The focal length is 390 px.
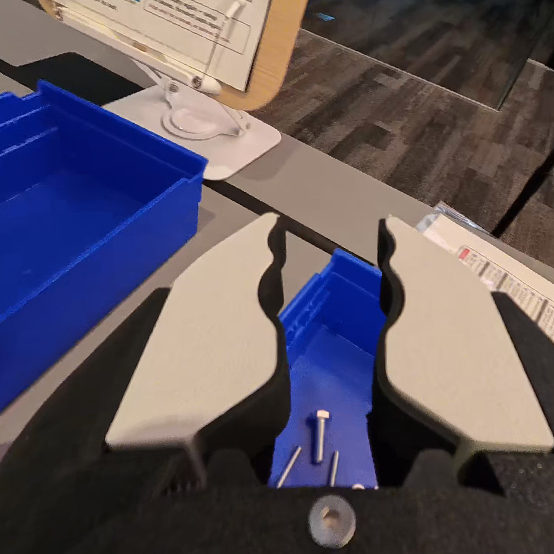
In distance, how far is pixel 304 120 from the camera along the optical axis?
1.97 meters

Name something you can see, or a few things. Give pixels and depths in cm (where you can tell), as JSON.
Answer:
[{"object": "paper sheet", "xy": [524, 293]}, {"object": "empty bin", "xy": [20, 237], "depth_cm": 44.2}]

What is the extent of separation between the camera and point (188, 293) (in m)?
0.10

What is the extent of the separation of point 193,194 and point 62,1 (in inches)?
11.23

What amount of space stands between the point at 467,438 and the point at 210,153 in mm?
546

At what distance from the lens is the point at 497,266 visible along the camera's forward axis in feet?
1.57

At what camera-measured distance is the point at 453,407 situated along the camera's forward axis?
0.213 feet

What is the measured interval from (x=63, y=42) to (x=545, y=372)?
2.818ft

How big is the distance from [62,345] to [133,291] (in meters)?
0.08

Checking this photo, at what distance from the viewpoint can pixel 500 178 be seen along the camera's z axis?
1843 mm

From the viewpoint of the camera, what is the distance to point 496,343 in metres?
0.07

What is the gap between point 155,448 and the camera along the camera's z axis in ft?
0.22

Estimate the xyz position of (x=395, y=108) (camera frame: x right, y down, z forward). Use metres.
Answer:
(0.705, -1.001, 2.172)

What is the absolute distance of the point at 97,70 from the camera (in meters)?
0.66

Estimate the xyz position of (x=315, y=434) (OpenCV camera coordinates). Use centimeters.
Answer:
(3.5, 13.3, 34.1)
